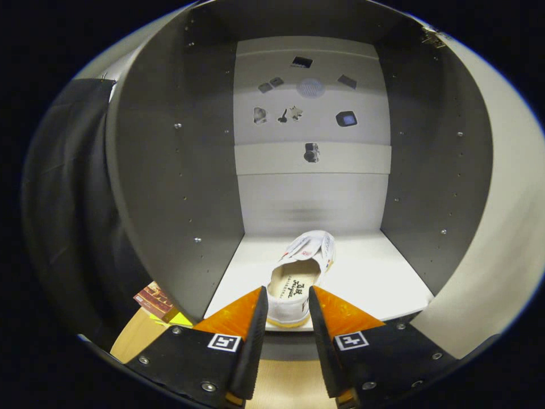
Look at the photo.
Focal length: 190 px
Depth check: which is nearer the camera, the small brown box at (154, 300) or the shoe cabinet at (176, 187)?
the shoe cabinet

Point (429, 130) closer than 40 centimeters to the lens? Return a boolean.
true

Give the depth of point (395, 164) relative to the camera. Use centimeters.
~31.3 centimeters

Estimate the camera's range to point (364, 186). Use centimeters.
~36.6 centimeters

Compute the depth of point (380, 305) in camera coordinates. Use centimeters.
~19.4 centimeters

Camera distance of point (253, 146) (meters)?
~0.370 meters

